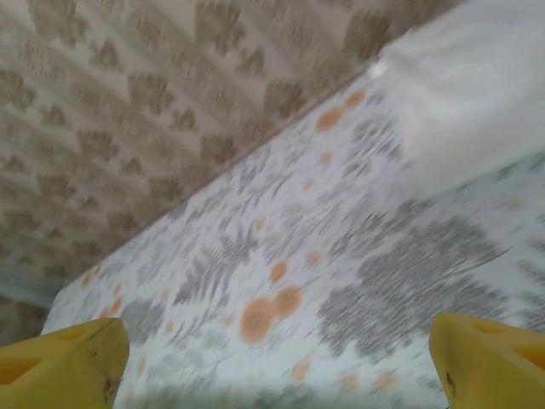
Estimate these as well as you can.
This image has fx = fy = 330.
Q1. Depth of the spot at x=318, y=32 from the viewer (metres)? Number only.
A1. 0.43

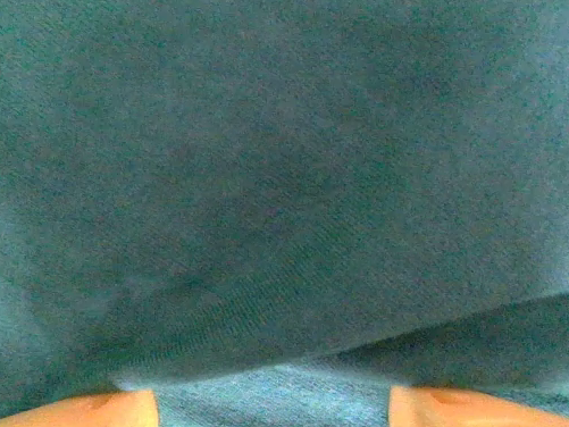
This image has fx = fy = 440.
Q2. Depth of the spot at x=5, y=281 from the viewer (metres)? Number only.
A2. 0.08

